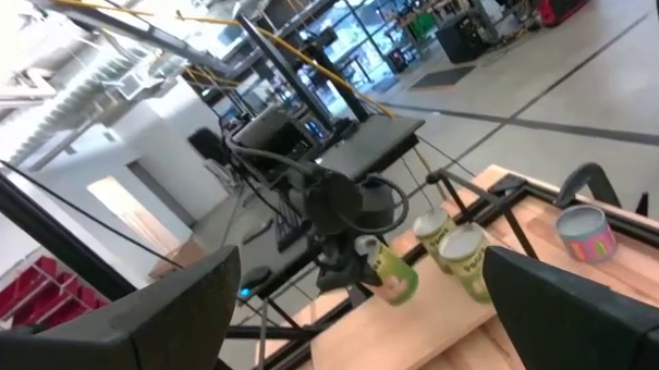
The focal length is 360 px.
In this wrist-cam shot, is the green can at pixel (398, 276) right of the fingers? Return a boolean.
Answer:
true
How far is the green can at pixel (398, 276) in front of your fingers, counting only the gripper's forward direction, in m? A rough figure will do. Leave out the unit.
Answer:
0.35
